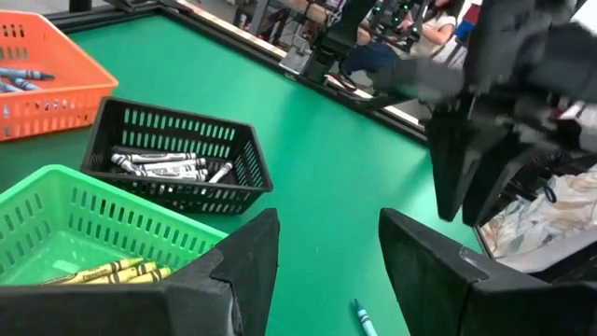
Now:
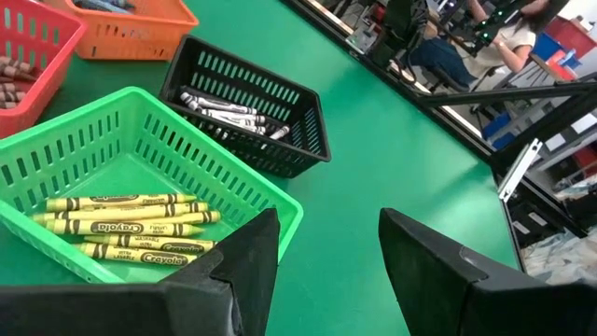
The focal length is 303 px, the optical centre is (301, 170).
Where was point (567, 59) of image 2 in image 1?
hidden
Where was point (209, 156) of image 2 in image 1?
[145, 216]
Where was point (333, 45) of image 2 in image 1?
[268, 71]
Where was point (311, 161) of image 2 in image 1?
[255, 194]
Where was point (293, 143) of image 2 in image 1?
[237, 178]
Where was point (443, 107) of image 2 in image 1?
[385, 108]
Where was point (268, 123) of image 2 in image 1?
[210, 163]
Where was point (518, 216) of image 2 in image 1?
hidden
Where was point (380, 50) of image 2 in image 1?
[313, 68]
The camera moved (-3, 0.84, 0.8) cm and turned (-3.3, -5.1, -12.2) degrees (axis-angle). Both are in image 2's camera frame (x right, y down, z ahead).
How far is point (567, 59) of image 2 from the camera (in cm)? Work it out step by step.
Same point in image 1: hidden, so can't triangulate
Depth ≈ 329.3 cm
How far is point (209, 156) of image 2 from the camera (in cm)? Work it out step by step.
Same point in image 1: (145, 216)
Lens distortion: small
With the camera's turn undone = (145, 216) rotated by (3.3, 5.1, 12.2) degrees = (174, 167)
Disparity in x = 174 − 209 = -35 px
Pixels from centre = 174 − 301 = -127 px
Depth = (focal length × move right − pixels from centre × move ahead) ÷ disparity = (303 × (-3) − (-127) × 0.8) ÷ (-35) = (-909 − (-101.6)) ÷ (-35) = -807.4 ÷ (-35) = 23.1 cm
